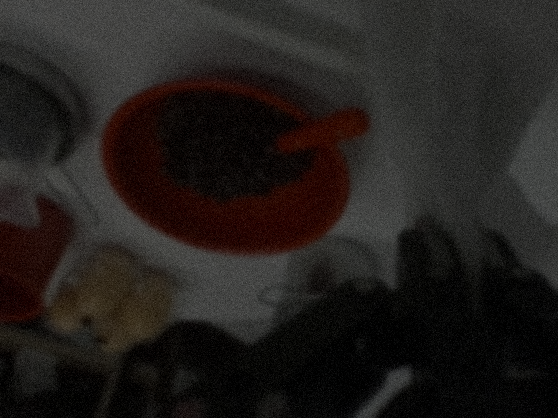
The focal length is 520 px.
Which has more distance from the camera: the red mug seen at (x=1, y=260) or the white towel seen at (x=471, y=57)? the red mug
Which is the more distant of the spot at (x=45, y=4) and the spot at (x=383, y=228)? the spot at (x=383, y=228)
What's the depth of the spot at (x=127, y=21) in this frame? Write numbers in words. thirty-four centimetres
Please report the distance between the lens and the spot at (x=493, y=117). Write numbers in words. fifteen centimetres
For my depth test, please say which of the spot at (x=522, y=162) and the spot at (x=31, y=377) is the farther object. the spot at (x=31, y=377)
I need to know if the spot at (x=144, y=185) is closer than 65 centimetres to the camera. yes
